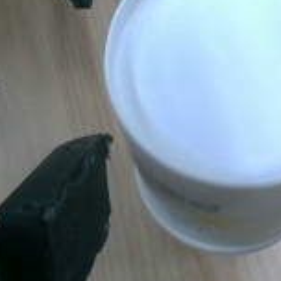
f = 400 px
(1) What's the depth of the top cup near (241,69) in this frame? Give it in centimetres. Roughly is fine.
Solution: The depth is 11 cm.
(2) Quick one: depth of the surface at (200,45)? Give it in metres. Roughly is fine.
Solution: The camera is 0.11 m from the surface at (200,45).
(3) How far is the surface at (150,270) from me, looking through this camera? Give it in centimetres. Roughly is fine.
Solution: The camera is 25 cm from the surface at (150,270).
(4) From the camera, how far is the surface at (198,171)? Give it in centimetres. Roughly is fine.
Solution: About 10 cm.
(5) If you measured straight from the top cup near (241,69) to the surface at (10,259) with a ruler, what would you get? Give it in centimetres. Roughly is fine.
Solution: About 8 cm, straight-line.
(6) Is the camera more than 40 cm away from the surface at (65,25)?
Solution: No.
